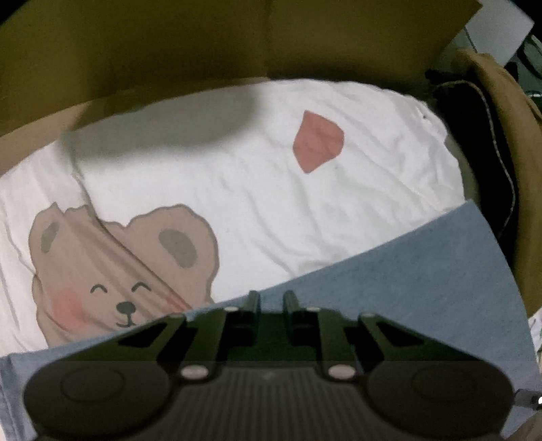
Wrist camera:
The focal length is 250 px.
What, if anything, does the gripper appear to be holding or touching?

Possibly the blue-grey fabric, though contact is unclear

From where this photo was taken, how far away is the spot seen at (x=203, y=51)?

approx. 23.9 cm

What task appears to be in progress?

The gripper appears to be handling pieces of fabric or clothing.

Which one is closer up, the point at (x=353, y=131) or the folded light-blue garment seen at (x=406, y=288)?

the folded light-blue garment seen at (x=406, y=288)

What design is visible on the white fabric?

A brown bear face and a reddish patch

